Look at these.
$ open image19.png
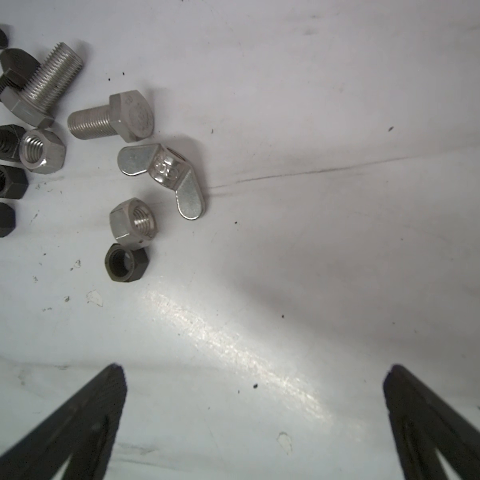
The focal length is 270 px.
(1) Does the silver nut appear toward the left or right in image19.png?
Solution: left
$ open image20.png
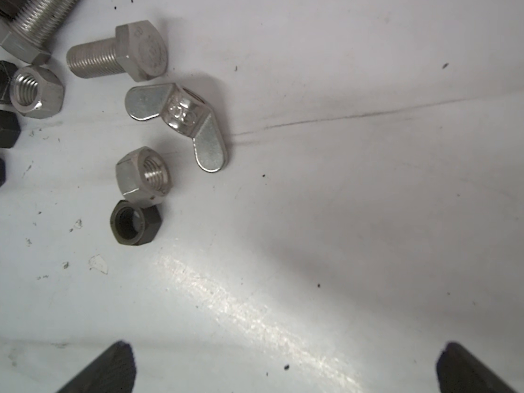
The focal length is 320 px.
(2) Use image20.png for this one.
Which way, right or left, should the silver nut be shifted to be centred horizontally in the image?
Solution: right
